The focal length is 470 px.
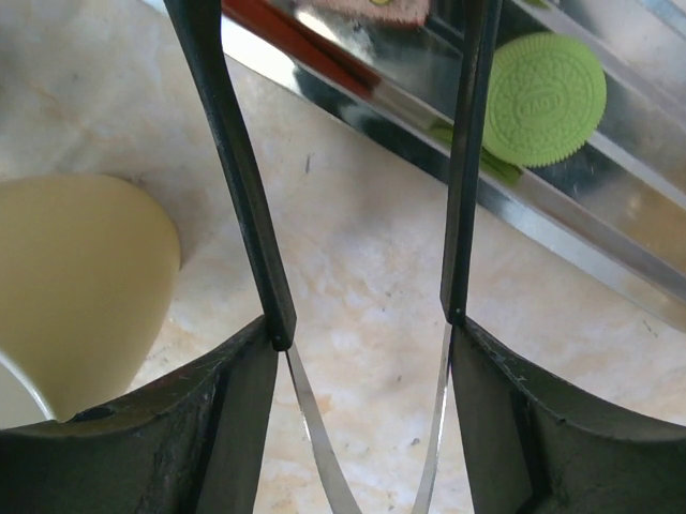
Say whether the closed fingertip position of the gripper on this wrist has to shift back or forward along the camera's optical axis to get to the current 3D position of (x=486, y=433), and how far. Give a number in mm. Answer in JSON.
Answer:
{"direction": "back", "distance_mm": 48}

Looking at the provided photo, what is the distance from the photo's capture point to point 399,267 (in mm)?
199

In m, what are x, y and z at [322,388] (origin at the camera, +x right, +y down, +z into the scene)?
(-0.010, 0.066, 0.232)

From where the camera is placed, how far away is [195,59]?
110mm

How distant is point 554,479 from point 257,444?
8.1 cm

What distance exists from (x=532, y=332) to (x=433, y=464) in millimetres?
94

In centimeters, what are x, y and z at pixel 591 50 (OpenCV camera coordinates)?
(8.2, -6.8, 14.6)

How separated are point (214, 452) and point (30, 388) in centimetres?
4.7

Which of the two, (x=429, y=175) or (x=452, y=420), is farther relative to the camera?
(x=452, y=420)

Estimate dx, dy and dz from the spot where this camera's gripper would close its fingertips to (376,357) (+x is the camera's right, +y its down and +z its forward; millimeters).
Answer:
(9, 26, 72)

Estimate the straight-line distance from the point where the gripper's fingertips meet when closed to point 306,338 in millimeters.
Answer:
76

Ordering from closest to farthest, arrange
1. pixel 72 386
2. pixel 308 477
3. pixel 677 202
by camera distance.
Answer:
pixel 72 386 < pixel 677 202 < pixel 308 477

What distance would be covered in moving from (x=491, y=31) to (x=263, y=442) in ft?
0.428

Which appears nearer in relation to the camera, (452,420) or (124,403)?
(124,403)

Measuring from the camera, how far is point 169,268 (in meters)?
0.183

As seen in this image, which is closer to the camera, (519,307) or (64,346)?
(64,346)

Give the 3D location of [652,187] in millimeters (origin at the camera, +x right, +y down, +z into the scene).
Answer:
(122, -27, 173)

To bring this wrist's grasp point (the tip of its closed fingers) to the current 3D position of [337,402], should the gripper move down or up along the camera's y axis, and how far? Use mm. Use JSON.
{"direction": "down", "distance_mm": 52}

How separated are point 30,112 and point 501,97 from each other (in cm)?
17.4

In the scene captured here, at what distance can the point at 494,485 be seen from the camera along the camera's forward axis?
94 mm

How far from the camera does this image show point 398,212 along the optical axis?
0.616 ft

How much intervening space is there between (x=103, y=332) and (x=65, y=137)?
0.097m

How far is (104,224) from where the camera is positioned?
15.1 cm

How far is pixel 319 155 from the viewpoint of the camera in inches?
7.09

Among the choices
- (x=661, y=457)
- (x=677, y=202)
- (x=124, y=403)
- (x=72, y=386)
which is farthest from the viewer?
(x=677, y=202)

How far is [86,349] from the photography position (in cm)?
12.0

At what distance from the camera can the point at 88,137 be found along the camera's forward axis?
185 millimetres
